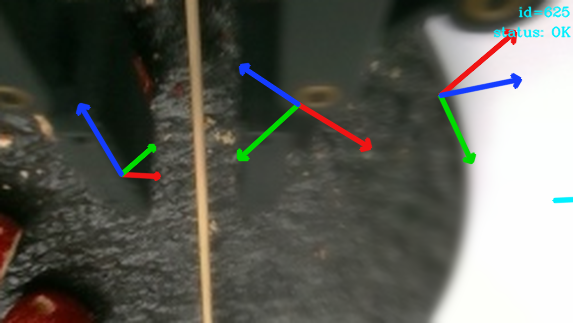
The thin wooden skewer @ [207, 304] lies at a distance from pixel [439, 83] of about 96 millimetres.
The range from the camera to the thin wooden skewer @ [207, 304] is 156 millimetres.
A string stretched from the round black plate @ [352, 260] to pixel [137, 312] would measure 76 millimetres.
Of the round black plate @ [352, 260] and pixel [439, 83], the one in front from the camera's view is pixel [439, 83].
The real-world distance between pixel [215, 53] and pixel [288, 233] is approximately 57 millimetres.
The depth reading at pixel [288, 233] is 147 millimetres.
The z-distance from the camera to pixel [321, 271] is 151 millimetres.
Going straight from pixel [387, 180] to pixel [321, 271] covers 38 millimetres.
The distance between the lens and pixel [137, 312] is 164 millimetres.
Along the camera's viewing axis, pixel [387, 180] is 132 millimetres out.
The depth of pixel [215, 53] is 123 millimetres.
